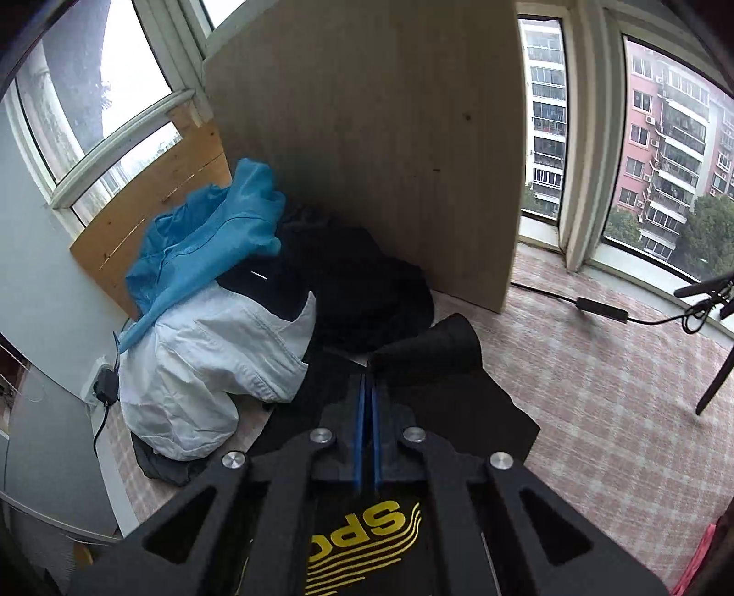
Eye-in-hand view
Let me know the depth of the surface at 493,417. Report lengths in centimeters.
22.6 cm
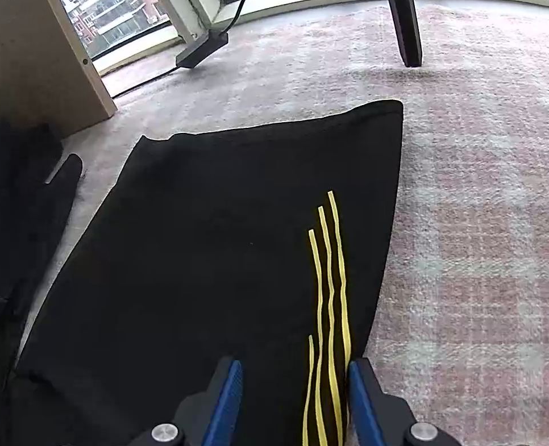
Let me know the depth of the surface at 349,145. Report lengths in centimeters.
20.5 cm
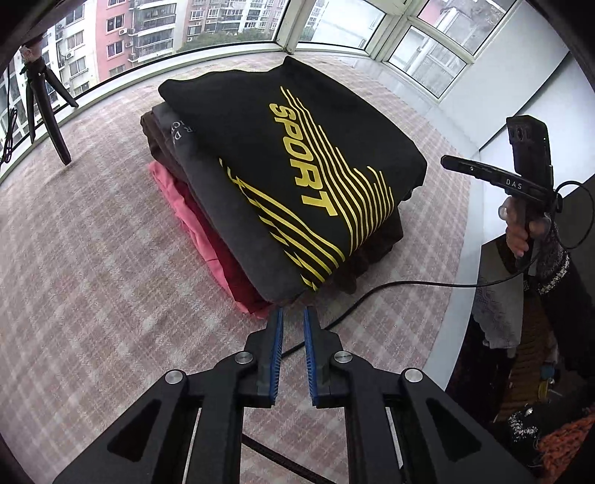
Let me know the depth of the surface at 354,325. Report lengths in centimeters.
22.8 cm
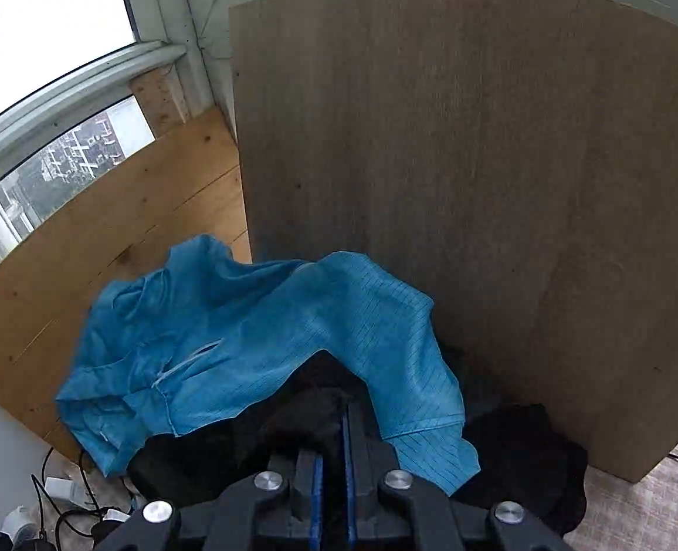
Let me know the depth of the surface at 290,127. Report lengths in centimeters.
32.2 cm
